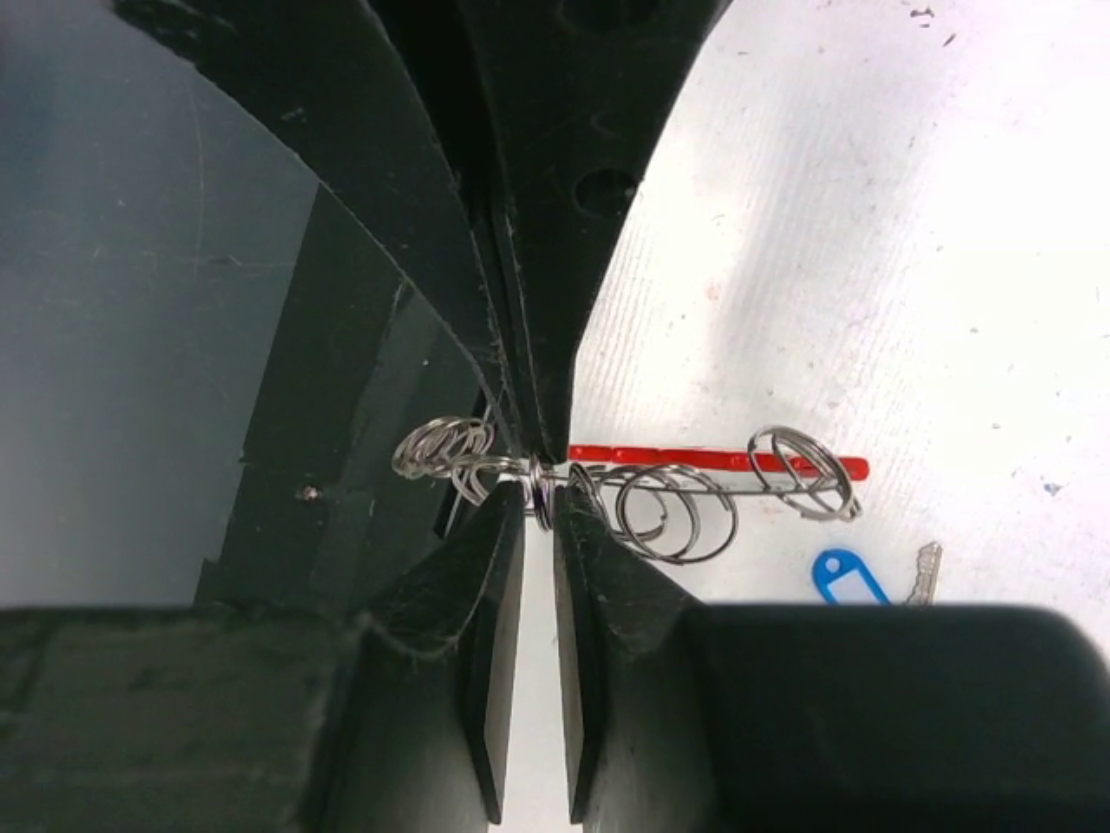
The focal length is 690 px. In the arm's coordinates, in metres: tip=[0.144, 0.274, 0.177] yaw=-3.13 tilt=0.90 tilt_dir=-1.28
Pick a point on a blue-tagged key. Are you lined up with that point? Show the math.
Blue-tagged key: pixel (842, 577)
Going straight down, the gripper lands at: (669, 448)
Gap right in the image ≈ 0.075 m
Gap up in the image ≈ -0.053 m
Image right, in the arm's axes = (cos(yaw), sin(yaw)) = (cos(-3.13), sin(-3.13)) = (-1.000, -0.012)
Image up, in the arm's axes = (-sin(yaw), cos(yaw)) = (0.012, -1.000)
Move = gap right × image right + gap up × image up = 0.075 × (-1.000, -0.012) + (-0.053) × (0.012, -1.000) = (-0.076, 0.052) m
New position = tip + move = (0.144, 0.274) + (-0.076, 0.052) = (0.068, 0.326) m
Distance to move = √((-0.076)² + 0.052²) = 0.092 m
Lined up (within 0.02 m)? 0.092 ≥ 0.02, so no
